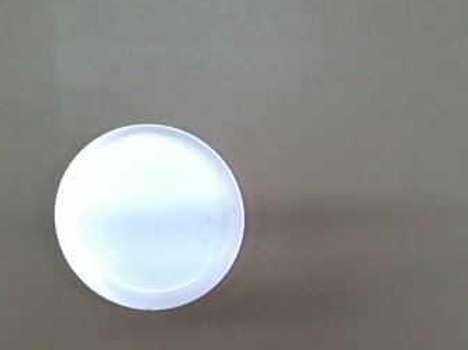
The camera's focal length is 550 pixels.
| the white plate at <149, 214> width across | 0.184 m |
